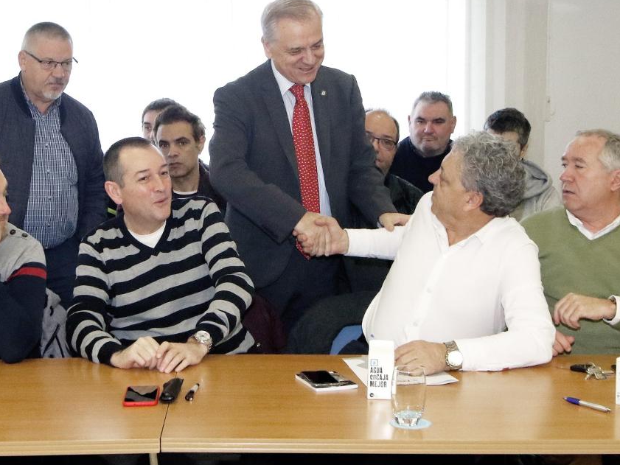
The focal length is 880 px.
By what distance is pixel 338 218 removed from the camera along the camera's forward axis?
3.55 metres

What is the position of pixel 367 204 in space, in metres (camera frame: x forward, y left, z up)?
(3.50, -0.23, 0.11)

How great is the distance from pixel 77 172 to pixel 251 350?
139 cm

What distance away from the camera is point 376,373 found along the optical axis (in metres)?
2.16

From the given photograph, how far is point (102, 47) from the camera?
18.2 ft

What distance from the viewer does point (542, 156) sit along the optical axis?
5884 millimetres

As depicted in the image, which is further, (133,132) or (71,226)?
(133,132)

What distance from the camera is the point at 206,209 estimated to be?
2932 mm

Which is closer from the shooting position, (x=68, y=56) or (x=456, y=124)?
(x=68, y=56)

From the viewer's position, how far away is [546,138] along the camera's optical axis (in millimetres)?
5944

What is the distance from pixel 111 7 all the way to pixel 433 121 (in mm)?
2222

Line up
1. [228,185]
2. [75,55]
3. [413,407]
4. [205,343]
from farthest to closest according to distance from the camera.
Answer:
[75,55], [228,185], [205,343], [413,407]

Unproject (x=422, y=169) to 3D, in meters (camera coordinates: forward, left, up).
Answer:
(4.84, -0.61, 0.34)

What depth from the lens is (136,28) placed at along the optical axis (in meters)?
5.58

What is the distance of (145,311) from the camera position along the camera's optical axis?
2781mm

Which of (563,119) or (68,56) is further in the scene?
(563,119)

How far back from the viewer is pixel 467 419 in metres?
2.01

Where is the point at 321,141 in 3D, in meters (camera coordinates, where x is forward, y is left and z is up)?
(3.48, -0.04, 0.36)

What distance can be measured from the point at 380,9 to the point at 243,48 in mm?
930

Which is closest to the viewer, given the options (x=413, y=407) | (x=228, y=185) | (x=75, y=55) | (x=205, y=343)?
(x=413, y=407)

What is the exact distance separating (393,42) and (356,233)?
301cm

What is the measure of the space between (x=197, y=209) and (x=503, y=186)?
3.26 ft

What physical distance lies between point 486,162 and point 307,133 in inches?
40.6
